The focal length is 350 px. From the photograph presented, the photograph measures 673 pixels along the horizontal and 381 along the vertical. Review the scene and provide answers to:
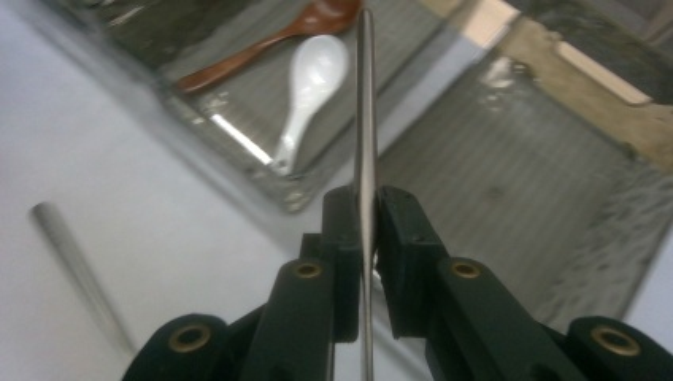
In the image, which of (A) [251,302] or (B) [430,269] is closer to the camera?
(B) [430,269]

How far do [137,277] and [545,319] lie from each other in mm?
280

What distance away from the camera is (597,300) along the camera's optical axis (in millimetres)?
204

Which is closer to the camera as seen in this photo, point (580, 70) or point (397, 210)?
point (397, 210)

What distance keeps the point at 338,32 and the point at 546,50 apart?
0.184 m

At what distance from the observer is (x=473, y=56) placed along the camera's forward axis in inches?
12.80

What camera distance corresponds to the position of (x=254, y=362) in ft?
0.155

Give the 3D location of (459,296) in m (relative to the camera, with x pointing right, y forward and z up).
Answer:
(0.022, 0.061, -0.019)

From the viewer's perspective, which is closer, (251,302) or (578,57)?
(251,302)

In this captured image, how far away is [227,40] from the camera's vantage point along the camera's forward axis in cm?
30.5

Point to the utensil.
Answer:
(365,88)

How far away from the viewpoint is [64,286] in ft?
0.747

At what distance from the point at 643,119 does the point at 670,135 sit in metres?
0.022

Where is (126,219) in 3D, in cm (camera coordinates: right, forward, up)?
(-15.1, 24.6, -2.1)

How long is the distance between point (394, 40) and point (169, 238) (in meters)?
0.259

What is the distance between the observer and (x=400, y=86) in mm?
306

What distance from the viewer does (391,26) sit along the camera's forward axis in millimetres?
328

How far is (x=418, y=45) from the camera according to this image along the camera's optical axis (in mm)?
323
